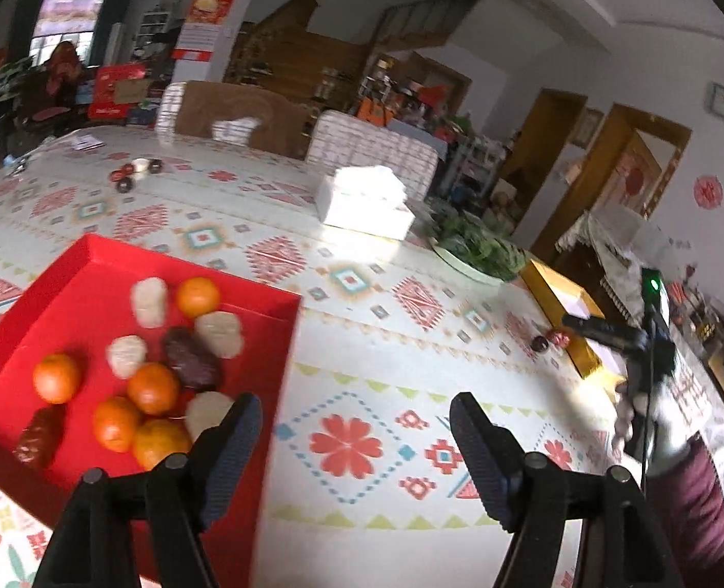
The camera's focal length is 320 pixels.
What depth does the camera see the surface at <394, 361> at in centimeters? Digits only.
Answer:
28.9
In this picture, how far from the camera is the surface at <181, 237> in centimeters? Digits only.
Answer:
31.2
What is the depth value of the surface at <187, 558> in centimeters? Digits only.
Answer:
3.7
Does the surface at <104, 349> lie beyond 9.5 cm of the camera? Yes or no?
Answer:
yes
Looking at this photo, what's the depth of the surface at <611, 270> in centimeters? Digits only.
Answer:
129.2
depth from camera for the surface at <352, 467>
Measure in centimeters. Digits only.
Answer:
19.2
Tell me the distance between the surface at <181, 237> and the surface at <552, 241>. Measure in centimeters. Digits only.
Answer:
291.6
